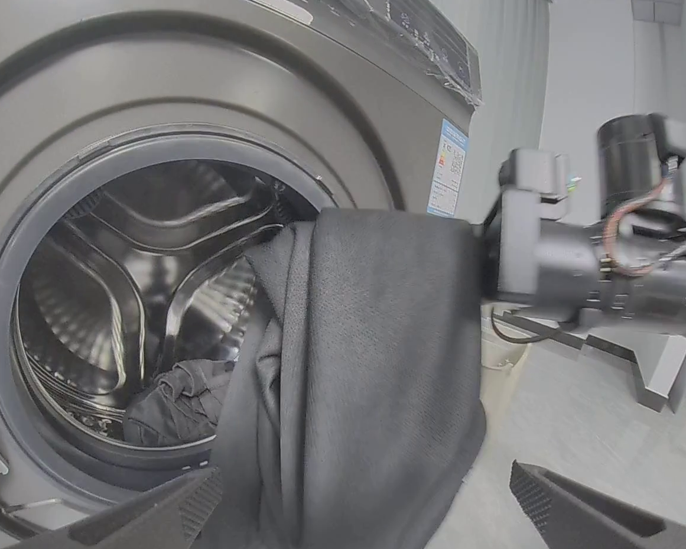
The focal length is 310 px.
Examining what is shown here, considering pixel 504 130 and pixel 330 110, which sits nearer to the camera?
pixel 330 110

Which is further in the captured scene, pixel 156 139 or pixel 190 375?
pixel 190 375

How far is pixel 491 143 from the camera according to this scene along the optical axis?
1.53 metres

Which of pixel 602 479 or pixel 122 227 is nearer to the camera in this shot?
pixel 122 227

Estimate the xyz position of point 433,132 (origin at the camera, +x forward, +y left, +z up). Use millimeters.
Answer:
(314, -96, 156)

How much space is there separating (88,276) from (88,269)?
0.01 metres

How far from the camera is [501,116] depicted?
1.56 metres

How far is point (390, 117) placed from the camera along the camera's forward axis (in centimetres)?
26.9

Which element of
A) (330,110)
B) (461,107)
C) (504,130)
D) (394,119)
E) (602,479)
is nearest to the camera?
(330,110)

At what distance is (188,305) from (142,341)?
0.09m

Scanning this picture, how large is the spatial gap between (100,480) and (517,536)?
2.534ft

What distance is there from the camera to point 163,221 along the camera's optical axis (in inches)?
16.34

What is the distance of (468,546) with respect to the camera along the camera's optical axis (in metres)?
0.45

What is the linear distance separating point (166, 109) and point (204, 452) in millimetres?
325

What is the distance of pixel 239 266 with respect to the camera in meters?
0.53

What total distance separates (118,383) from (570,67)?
3.17 meters

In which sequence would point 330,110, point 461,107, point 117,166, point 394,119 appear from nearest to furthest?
point 117,166, point 330,110, point 394,119, point 461,107

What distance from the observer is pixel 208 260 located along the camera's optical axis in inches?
18.53

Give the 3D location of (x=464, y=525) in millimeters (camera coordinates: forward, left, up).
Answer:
(506, -267, -545)

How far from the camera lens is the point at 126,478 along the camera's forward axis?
0.20m

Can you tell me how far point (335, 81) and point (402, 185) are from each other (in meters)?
0.12

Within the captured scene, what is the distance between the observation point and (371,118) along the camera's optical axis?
0.843 ft

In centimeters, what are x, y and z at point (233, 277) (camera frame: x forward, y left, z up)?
(52.7, 19.4, -0.3)
